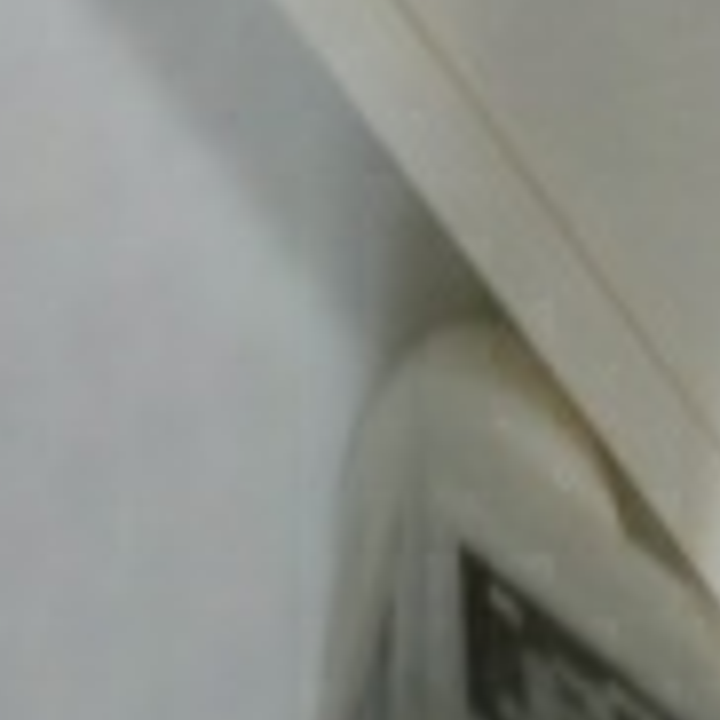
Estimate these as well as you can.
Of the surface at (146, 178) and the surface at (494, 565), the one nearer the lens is the surface at (494, 565).
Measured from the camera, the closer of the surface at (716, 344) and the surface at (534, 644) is the surface at (534, 644).
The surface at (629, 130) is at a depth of 4.4 inches.
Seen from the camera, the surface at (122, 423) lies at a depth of 5.8 inches.
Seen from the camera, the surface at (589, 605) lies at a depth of 4.0 inches.
